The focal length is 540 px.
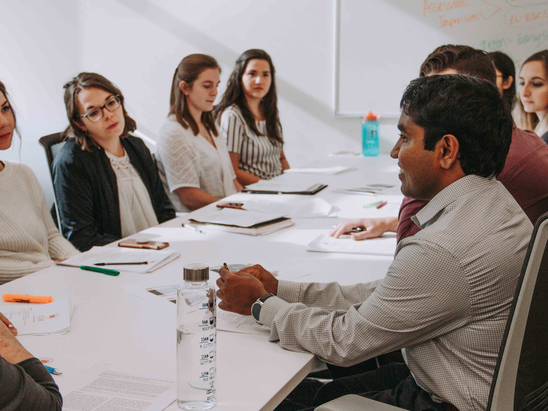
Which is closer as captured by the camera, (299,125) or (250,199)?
(250,199)

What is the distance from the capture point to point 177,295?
835 millimetres

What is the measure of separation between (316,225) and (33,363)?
4.60 ft

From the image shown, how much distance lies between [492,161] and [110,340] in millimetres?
833

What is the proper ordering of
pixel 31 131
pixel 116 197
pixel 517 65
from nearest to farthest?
pixel 116 197
pixel 517 65
pixel 31 131

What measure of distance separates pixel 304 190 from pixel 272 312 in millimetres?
1521

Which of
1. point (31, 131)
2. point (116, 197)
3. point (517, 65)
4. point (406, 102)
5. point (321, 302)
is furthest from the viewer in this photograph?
point (31, 131)

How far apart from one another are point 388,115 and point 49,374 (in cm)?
382

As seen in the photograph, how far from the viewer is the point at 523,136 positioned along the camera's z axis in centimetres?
155

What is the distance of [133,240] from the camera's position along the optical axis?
1.82 m

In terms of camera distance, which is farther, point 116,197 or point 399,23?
point 399,23

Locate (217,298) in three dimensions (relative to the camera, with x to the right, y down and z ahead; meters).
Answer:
(-0.14, 0.22, 1.30)

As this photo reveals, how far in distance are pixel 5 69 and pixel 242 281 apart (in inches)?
163

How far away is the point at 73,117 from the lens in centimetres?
235

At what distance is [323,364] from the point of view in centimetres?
212

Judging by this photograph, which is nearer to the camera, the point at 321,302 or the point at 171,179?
the point at 321,302

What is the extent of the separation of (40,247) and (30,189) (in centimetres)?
24

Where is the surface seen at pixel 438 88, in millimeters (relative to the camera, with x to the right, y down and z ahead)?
(311, -222, 1016)

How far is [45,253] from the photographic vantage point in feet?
6.57

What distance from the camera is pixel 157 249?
171 cm

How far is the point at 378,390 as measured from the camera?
1260 millimetres

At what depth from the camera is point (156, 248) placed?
1.71m

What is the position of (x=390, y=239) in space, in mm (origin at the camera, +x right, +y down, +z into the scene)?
(398, 116, 1833)
